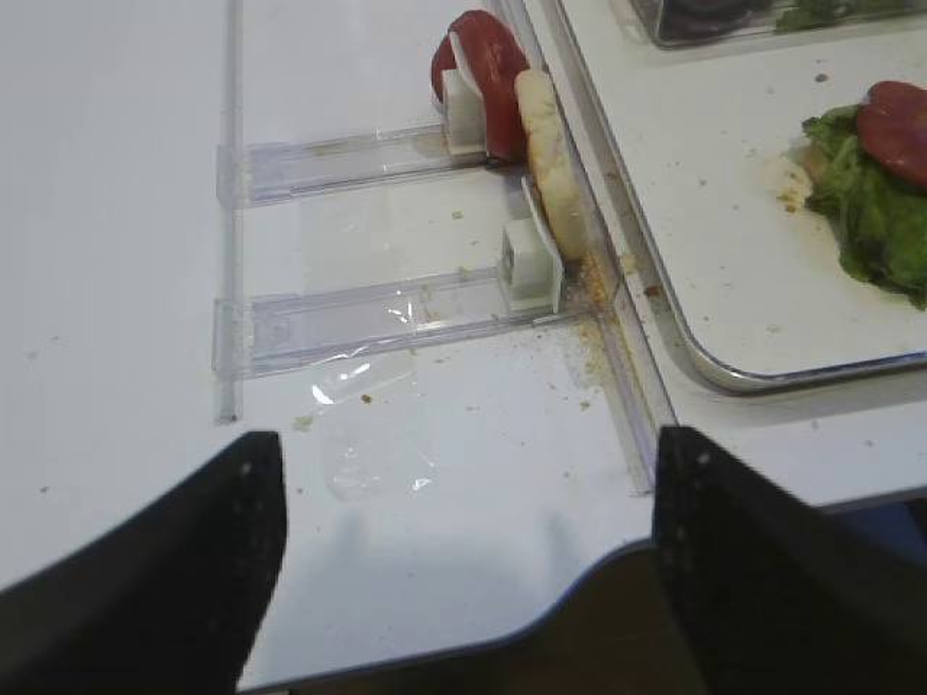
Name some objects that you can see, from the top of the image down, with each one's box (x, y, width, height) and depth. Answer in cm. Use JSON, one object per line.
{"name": "white tray", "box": [562, 0, 365, 391], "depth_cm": 32.9}
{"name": "clear plastic container", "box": [214, 0, 442, 449], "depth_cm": 35.9}
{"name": "red tomato slice", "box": [432, 10, 97, 152], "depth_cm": 34.3}
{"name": "bread slice", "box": [516, 70, 71, 191], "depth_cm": 27.5}
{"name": "red tomato slice", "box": [857, 81, 70, 109], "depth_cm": 33.4}
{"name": "green lettuce", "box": [802, 106, 125, 204], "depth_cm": 32.6}

